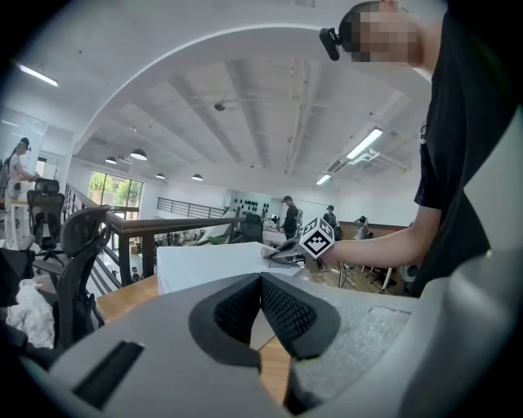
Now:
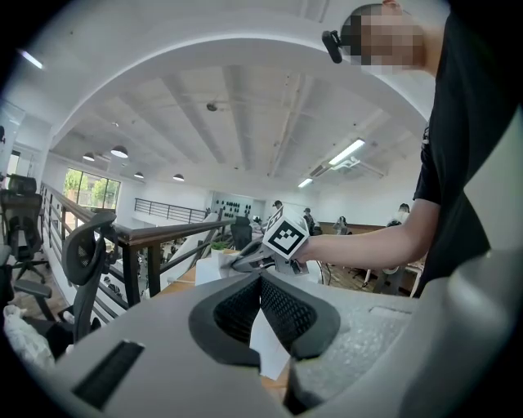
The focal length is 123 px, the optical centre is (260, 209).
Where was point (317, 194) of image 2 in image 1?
[337, 192]
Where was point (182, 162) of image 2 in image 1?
[201, 162]
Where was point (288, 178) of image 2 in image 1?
[306, 175]
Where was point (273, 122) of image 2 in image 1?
[285, 117]
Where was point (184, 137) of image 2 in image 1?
[200, 138]
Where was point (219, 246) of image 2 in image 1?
[217, 241]
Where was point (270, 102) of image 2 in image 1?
[279, 96]
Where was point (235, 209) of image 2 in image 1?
[253, 207]
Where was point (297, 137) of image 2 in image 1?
[311, 131]
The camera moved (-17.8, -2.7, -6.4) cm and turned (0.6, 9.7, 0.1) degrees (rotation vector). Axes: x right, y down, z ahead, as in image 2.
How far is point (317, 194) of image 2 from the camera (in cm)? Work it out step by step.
In image 1: (337, 192)
Lens distortion: too large to triangulate
Depth ≈ 565.2 cm
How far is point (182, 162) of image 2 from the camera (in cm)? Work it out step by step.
In image 1: (201, 162)
Lens distortion: too large to triangulate
Depth ≈ 538.9 cm
